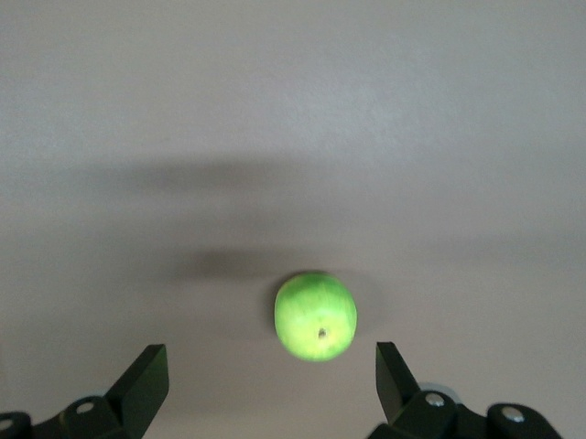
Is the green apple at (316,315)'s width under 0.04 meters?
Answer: no
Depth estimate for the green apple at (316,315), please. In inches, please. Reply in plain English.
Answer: The estimated depth of the green apple at (316,315) from the camera is 12.2 inches.
